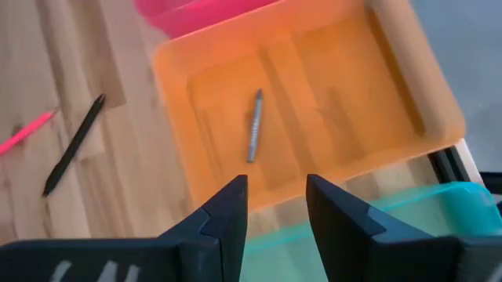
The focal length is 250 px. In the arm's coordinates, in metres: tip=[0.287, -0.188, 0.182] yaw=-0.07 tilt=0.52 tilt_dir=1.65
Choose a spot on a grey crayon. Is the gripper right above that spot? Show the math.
Grey crayon: pixel (256, 120)
Going straight down, the gripper lands at: (279, 182)
Offset right in the image ≈ -0.026 m
Offset up in the image ≈ 0.072 m
Image right, in the arm's axes = (cos(yaw), sin(yaw)) = (cos(-0.07), sin(-0.07)) = (0.998, -0.070)
Image up, in the arm's axes = (-sin(yaw), cos(yaw)) = (0.070, 0.998)
Move = offset right × image right + offset up × image up = -0.026 × (0.998, -0.070) + 0.072 × (0.070, 0.998) = (-0.021, 0.074) m
Goal = tip + move = (0.287, -0.188) + (-0.021, 0.074) = (0.266, -0.114) m
Length of the move = √((-0.021)² + 0.074²) = 0.077 m
Lined up (within 0.02 m)? 0.077 ≥ 0.02, so no
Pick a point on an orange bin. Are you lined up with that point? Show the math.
Orange bin: pixel (361, 112)
Going straight down, the gripper lands at: (279, 182)
Offset right in the image ≈ 0.097 m
Offset up in the image ≈ 0.081 m
Image right, in the arm's axes = (cos(yaw), sin(yaw)) = (cos(-0.07), sin(-0.07)) = (0.998, -0.070)
Image up, in the arm's axes = (-sin(yaw), cos(yaw)) = (0.070, 0.998)
Move = offset right × image right + offset up × image up = 0.097 × (0.998, -0.070) + 0.081 × (0.070, 0.998) = (0.102, 0.074) m
Goal = tip + move = (0.287, -0.188) + (0.102, 0.074) = (0.389, -0.114) m
Length of the move = √(0.102² + 0.074²) = 0.126 m
Lined up (within 0.02 m)? 0.126 ≥ 0.02, so no
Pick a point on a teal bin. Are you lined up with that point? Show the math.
Teal bin: pixel (450, 208)
Going straight down, the gripper lands at: (279, 182)
Offset right in the image ≈ 0.182 m
Offset up in the image ≈ -0.028 m
Image right, in the arm's axes = (cos(yaw), sin(yaw)) = (cos(-0.07), sin(-0.07)) = (0.998, -0.070)
Image up, in the arm's axes = (-sin(yaw), cos(yaw)) = (0.070, 0.998)
Move = offset right × image right + offset up × image up = 0.182 × (0.998, -0.070) + (-0.028) × (0.070, 0.998) = (0.180, -0.041) m
Goal = tip + move = (0.287, -0.188) + (0.180, -0.041) = (0.467, -0.229) m
Length of the move = √(0.180² + (-0.041)²) = 0.185 m
Lined up (within 0.02 m)? 0.185 ≥ 0.02, so no
